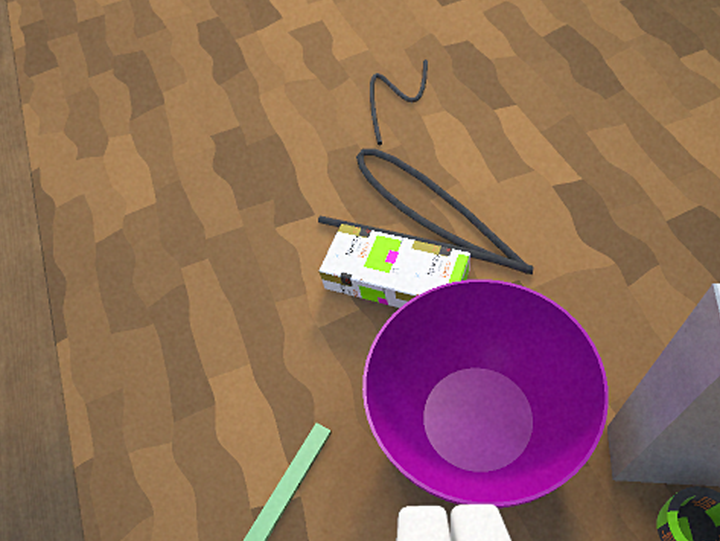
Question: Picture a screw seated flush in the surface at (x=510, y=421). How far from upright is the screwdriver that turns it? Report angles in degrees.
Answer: 0

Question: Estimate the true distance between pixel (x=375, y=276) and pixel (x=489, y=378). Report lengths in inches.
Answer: 3.5

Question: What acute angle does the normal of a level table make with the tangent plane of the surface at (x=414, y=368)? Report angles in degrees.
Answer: 36

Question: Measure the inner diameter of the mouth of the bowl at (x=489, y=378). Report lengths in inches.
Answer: 4.3

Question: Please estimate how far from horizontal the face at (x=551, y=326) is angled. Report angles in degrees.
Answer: 74

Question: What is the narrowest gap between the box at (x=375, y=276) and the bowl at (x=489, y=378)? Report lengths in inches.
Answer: 0.5

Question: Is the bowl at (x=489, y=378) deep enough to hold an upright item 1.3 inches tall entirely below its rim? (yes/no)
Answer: Yes

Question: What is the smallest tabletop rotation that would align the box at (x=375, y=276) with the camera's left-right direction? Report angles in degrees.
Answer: 21

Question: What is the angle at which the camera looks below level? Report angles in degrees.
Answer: 56

